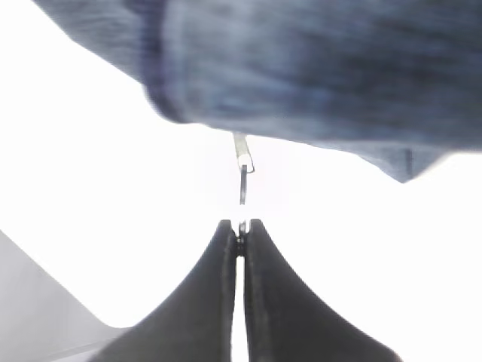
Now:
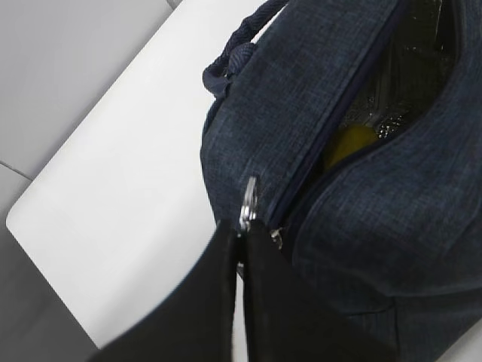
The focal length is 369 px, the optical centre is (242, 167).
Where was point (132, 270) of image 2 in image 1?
[53, 228]
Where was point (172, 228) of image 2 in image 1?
[81, 162]
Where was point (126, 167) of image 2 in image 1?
[14, 98]
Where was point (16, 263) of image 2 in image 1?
out of view
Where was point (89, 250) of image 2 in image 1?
[5, 216]
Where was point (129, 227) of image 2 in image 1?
[36, 175]
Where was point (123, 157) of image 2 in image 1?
[7, 86]
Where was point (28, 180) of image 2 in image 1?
out of view
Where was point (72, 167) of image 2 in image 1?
out of view
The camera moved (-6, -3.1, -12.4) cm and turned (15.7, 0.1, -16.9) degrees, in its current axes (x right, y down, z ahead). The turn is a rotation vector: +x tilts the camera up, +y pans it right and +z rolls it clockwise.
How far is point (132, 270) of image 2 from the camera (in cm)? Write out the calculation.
In image 1: (53, 228)
Lens distortion: small
With the camera's turn undone = (53, 228) rotated by (-15.7, -0.1, 16.9) degrees = (14, 274)
Disparity in x = 14 − 132 = -118 px
Pixels from centre = 14 − 242 = -228 px
Depth = (focal length × move right − pixels from centre × move ahead) / disparity = (369 × (-6) − (-228) × (-12.4)) / (-118) = (-2214 − 2827.2) / (-118) = -5041.2 / (-118) = 42.7 cm
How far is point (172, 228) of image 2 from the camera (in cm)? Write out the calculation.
In image 1: (81, 162)
Lens distortion: small
With the camera's turn undone = (81, 162) rotated by (-15.7, -0.1, 16.9) degrees = (71, 215)
Disparity in x = 71 − 172 = -101 px
Pixels from centre = 71 − 242 = -171 px
Depth = (focal length × move right − pixels from centre × move ahead) / disparity = (369 × (-6) − (-171) × (-12.4)) / (-101) = (-2214 − 2120.4) / (-101) = -4334.4 / (-101) = 42.9 cm
